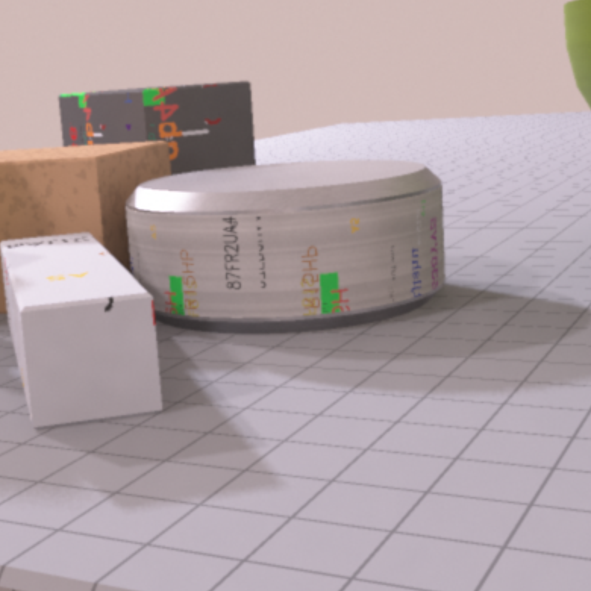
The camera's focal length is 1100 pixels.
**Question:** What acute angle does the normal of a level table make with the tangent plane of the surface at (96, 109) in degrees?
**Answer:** 0 deg

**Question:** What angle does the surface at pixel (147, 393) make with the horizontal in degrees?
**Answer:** 90 deg

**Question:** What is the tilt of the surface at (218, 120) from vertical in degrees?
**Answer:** 0 deg

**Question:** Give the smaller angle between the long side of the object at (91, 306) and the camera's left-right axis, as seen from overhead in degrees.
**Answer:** 73 deg

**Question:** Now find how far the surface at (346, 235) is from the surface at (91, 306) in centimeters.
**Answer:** 8.1 cm

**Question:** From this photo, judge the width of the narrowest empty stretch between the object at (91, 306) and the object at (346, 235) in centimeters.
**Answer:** 0.9 cm

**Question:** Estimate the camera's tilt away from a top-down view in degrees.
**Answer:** 79 deg

